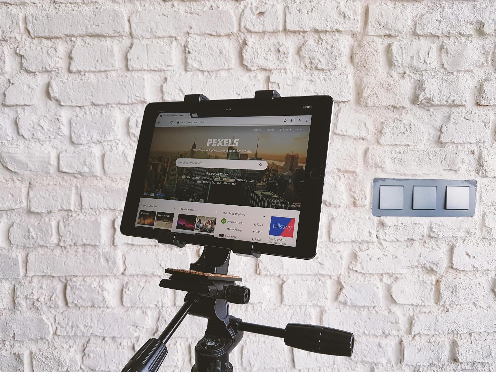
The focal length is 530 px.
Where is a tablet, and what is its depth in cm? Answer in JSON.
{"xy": [232, 173], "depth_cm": 71.3}
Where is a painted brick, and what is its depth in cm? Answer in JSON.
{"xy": [181, 23], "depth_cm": 97.4}
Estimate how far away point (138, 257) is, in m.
0.98
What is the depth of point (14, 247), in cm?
100.5
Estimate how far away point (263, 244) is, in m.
0.68
